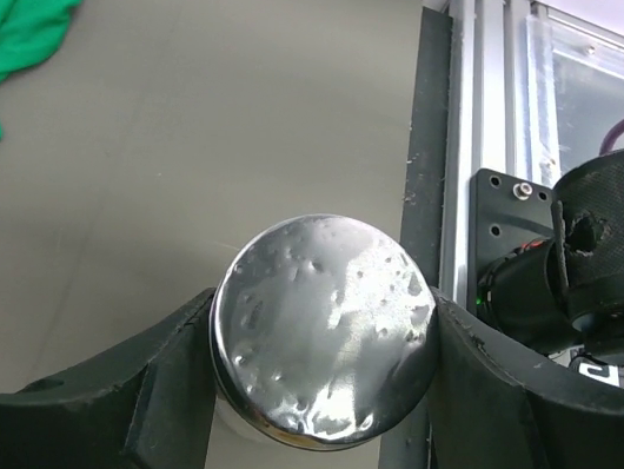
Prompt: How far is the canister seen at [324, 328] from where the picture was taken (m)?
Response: 0.110 m

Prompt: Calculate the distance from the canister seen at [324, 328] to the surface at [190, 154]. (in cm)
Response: 20.2 cm

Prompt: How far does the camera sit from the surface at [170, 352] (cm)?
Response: 9.5 cm

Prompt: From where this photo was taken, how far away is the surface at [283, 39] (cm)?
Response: 33.7 cm

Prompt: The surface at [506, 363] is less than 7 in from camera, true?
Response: yep

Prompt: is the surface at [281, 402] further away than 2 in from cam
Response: yep

